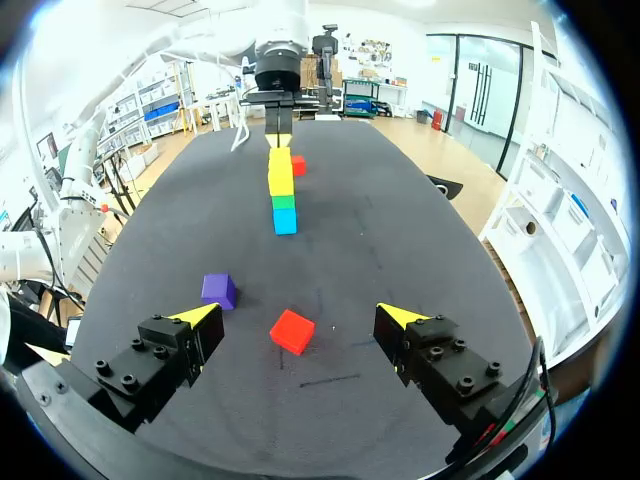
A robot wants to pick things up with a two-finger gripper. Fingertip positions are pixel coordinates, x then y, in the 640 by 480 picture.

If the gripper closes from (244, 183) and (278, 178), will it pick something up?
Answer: No

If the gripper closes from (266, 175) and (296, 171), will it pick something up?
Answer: Yes

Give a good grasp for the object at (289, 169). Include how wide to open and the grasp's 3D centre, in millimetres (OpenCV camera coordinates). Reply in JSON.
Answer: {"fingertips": [[264, 181], [300, 178]], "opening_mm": 50, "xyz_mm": [-34, -75, 291]}

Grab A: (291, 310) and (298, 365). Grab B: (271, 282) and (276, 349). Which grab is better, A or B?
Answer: A

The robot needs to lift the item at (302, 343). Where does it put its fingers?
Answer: [[271, 324], [317, 349]]

